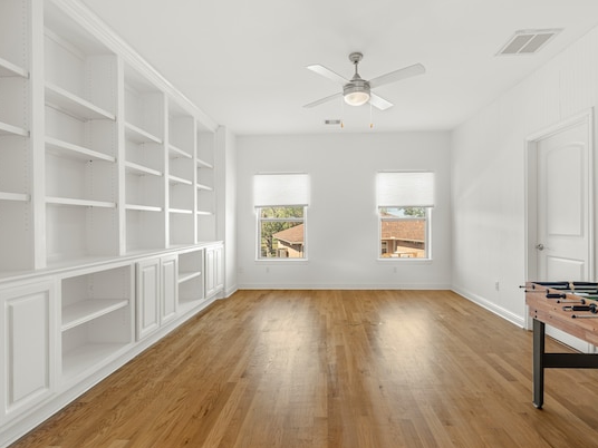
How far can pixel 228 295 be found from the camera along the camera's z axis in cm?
611

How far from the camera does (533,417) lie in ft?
7.35

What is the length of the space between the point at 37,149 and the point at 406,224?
5.73 meters

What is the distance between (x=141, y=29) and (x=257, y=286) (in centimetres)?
466

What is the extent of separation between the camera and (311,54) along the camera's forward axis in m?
3.43

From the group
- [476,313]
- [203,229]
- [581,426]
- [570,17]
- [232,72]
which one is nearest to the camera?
[581,426]

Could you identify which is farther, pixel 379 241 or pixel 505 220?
pixel 379 241

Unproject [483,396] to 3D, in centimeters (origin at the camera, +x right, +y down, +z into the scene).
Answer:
(131, 122, 252)

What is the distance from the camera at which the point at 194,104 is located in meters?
4.96

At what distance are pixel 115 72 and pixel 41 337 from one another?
2286 millimetres

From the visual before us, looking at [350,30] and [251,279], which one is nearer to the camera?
[350,30]

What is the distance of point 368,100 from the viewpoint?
11.7 feet

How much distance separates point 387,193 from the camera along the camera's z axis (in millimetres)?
6573

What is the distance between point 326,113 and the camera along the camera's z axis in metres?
5.34

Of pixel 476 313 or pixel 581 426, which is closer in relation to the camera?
pixel 581 426

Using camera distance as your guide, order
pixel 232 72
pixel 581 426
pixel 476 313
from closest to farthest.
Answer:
pixel 581 426 < pixel 232 72 < pixel 476 313

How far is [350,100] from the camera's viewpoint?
11.3 ft

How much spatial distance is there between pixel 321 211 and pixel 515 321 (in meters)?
3.53

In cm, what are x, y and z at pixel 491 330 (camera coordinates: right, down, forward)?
(221, 122, 407)

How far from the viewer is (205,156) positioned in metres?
5.96

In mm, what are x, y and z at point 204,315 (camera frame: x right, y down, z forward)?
(-1271, 1244, 4901)

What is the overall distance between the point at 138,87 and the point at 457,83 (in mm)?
3692

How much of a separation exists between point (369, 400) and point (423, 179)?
4.88 meters
